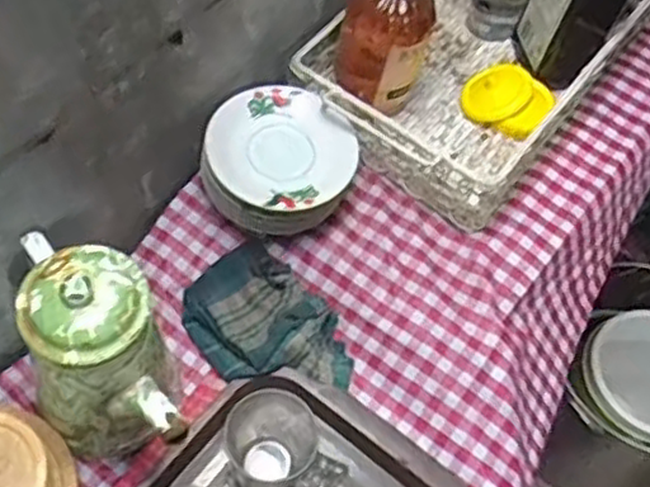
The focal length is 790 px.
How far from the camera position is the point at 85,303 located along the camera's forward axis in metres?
0.559

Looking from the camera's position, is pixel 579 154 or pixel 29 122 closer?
pixel 29 122

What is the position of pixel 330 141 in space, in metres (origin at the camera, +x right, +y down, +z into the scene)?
(0.006, -0.103, 0.801)

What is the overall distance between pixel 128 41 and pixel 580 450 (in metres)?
1.241

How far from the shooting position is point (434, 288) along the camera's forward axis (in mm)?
798

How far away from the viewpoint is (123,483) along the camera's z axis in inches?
27.40

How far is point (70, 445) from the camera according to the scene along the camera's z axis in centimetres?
69.0

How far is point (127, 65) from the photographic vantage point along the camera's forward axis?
64.6 centimetres

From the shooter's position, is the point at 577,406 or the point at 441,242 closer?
the point at 441,242

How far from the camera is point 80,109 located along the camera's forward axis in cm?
62.1

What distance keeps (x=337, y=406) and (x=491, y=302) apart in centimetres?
18.8

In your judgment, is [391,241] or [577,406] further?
[577,406]

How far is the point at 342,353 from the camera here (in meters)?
0.793

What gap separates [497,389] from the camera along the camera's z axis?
29.99 inches

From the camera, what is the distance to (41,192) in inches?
25.63

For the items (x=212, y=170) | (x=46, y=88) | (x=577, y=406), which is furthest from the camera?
(x=577, y=406)

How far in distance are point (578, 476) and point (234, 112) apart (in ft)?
3.573

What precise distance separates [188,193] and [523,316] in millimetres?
368

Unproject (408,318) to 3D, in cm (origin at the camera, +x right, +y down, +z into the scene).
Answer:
(8.1, 7.4, 78.0)

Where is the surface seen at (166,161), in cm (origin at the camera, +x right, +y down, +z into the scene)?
(-16.1, -8.4, 80.1)

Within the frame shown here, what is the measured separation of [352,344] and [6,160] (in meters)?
0.374

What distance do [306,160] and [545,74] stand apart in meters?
0.307

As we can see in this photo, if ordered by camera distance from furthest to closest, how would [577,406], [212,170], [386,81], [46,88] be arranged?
1. [577,406]
2. [386,81]
3. [212,170]
4. [46,88]
